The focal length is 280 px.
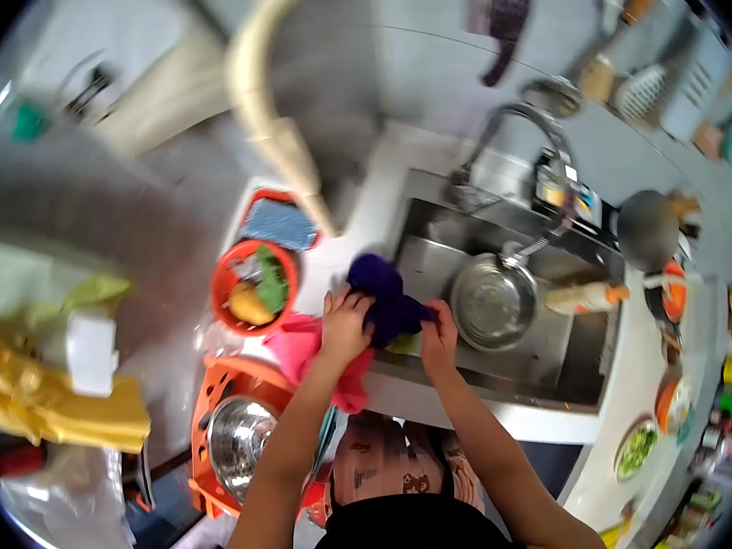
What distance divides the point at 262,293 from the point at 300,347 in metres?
0.126

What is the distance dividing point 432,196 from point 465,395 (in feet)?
1.385

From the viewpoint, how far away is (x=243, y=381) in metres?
0.657

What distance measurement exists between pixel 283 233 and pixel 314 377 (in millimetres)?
281

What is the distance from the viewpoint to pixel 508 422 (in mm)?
499

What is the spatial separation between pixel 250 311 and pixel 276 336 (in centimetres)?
7.0

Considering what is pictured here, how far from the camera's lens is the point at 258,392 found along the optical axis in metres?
0.652

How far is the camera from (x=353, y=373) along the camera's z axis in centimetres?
50.9

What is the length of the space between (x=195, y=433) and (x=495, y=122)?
88.0 centimetres

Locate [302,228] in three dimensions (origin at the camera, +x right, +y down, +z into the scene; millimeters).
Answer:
(-123, -89, 535)

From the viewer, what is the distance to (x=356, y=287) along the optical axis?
52.2 cm

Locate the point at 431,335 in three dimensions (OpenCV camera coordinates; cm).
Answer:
(9.3, 8.7, 38.9)

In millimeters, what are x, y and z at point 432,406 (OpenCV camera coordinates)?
(138, 275, 533)

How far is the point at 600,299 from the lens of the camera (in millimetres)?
512

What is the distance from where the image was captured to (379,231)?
604mm

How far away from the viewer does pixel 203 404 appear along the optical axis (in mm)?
542

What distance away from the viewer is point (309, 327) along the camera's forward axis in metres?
0.523
